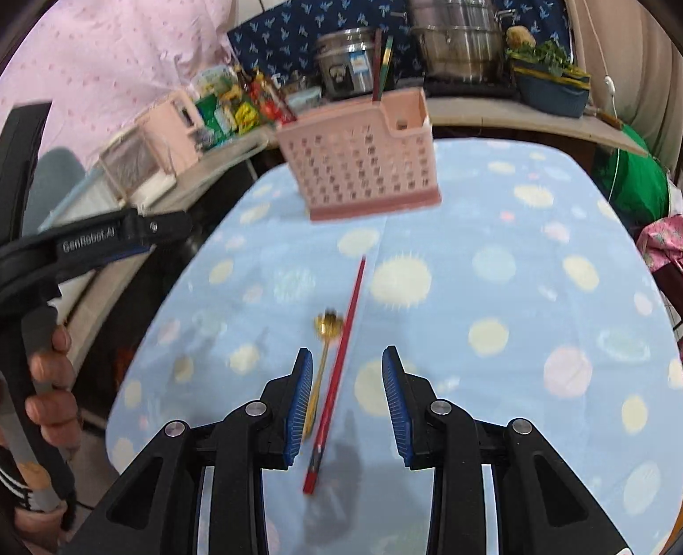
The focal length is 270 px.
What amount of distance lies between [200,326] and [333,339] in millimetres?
183

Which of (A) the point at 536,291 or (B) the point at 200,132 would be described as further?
(B) the point at 200,132

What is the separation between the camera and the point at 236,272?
1.193 ft

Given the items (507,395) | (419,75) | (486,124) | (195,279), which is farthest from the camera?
(419,75)

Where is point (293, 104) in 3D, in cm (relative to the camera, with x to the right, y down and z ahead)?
(-15.5, -55.1, 73.9)

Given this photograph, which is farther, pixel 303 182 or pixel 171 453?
pixel 303 182

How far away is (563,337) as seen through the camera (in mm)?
172

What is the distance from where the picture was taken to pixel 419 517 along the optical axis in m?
0.12

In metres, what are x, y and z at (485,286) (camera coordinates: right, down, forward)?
(0.135, 0.007, 0.233)

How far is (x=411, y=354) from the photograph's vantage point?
0.704 feet

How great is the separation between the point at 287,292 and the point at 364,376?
0.14 meters

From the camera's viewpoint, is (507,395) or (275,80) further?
(275,80)

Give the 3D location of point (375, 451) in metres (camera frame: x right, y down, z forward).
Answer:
(0.024, 0.125, 0.169)

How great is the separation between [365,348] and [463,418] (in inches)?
6.53

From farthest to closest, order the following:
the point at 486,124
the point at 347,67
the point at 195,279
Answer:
the point at 347,67, the point at 486,124, the point at 195,279

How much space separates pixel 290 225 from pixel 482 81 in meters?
0.69

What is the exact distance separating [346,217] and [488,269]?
0.654 feet

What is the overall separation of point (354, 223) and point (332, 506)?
316mm

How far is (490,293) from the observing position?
22.7cm

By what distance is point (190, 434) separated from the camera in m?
0.06

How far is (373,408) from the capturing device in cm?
19.3

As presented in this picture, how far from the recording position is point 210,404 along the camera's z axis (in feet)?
0.76

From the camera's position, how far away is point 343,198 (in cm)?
34.9
